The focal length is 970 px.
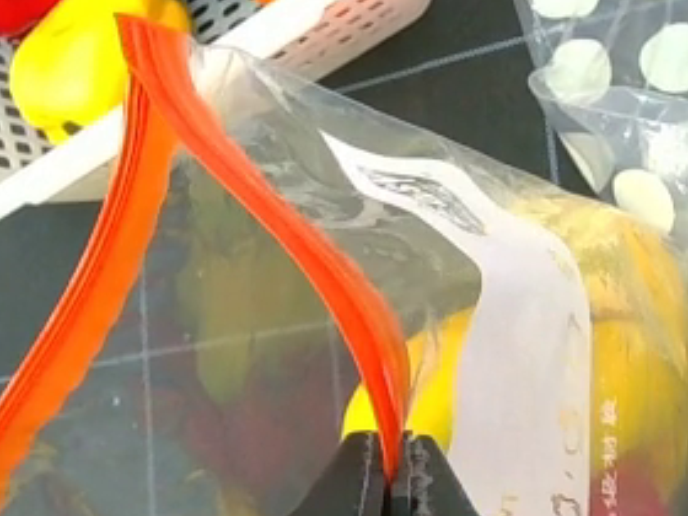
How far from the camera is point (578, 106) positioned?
398 mm

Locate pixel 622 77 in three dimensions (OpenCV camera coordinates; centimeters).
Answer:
(11.4, -7.3, 39.2)

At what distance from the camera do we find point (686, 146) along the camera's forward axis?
0.369 m

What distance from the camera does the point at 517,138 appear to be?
0.412 meters

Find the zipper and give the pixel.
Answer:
(173, 131)

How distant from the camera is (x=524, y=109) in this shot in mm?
413

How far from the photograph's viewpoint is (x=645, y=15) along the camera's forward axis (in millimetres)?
393

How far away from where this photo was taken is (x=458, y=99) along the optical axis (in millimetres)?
429

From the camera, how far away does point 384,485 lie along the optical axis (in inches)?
4.96

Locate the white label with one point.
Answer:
(531, 352)

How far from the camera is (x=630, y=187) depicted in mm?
375

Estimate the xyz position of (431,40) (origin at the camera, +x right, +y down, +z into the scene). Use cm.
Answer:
(4.0, -9.7, 44.1)
